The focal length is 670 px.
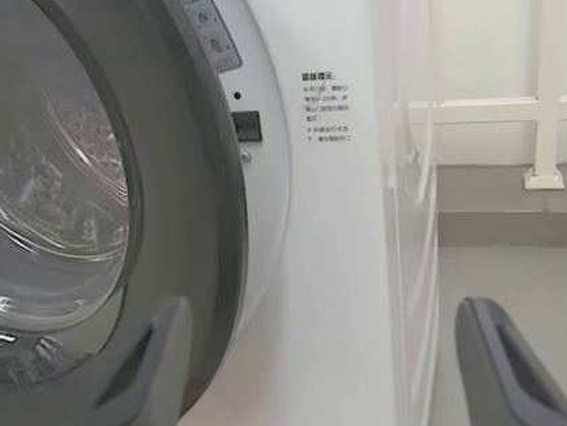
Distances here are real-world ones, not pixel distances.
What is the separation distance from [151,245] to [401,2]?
259 mm

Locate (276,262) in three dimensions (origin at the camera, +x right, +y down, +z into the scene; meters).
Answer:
(-0.006, 0.037, 0.495)

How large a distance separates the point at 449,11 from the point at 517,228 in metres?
0.429

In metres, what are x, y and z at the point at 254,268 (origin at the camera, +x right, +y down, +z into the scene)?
(-0.023, 0.042, 0.509)

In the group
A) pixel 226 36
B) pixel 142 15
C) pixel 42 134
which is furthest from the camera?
pixel 42 134

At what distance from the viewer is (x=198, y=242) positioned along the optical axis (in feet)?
1.425

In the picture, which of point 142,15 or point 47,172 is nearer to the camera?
point 142,15

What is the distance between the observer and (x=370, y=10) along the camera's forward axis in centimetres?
40.2

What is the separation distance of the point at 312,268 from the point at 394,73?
153mm

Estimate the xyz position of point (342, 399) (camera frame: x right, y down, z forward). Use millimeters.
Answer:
(45, 145, 523)

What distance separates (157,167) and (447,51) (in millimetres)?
1001

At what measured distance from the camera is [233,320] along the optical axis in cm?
46.3

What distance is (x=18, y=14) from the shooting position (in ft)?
1.596

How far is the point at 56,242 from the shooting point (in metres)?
0.593

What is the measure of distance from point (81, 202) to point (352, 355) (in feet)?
0.843

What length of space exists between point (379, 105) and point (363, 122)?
0.018m

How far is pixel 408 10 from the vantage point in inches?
21.96

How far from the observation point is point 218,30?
0.445m

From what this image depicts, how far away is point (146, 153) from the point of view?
1.375 ft

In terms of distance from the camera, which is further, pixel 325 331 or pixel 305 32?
pixel 325 331

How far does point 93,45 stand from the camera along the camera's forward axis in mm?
394

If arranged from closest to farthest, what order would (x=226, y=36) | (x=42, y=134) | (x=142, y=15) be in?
(x=142, y=15), (x=226, y=36), (x=42, y=134)
